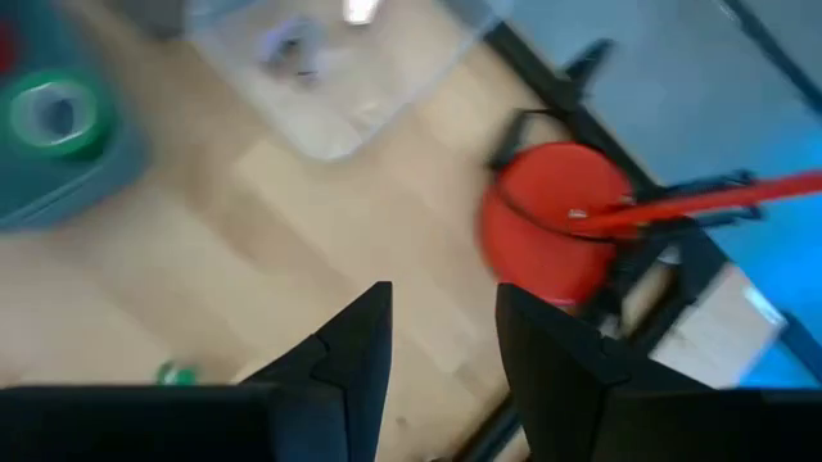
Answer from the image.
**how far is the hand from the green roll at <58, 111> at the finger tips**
13.9 in away.

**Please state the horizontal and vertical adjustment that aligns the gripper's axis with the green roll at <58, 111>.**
You'd move 10.7 in left and 1.2 in up.

